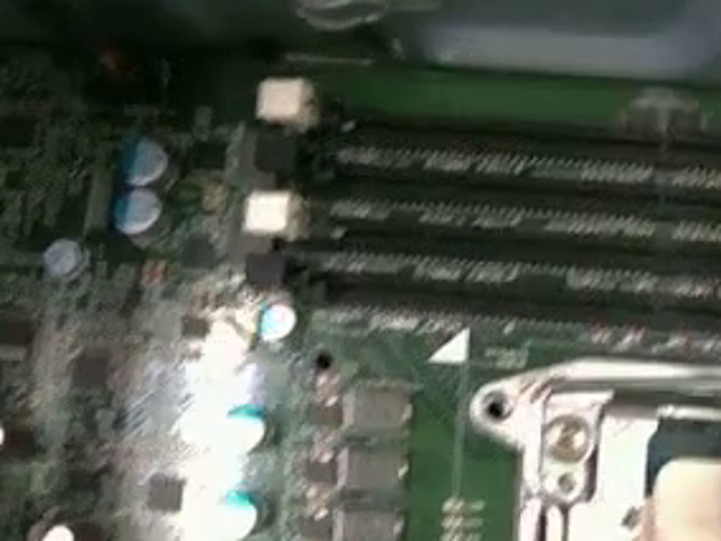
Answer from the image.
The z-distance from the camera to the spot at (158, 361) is 0.193 meters.
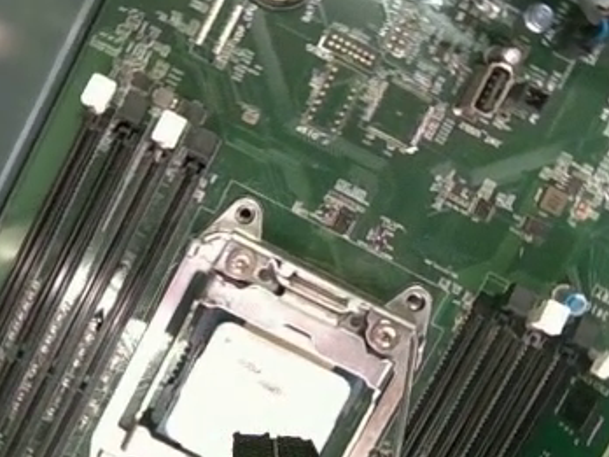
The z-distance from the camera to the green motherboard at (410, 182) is 0.207 meters.
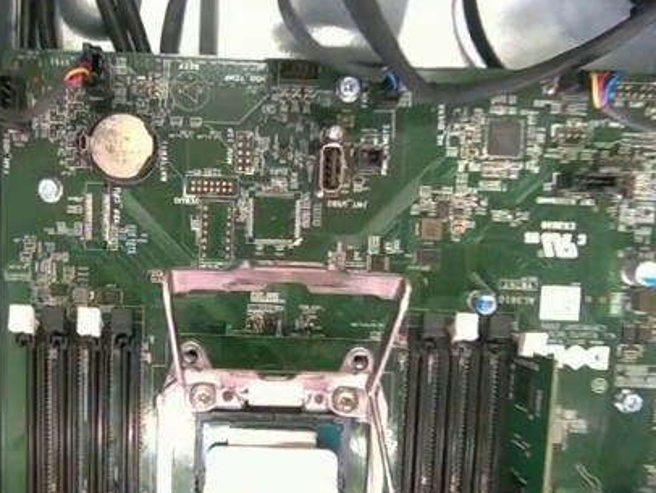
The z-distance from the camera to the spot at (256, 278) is 0.208 meters.
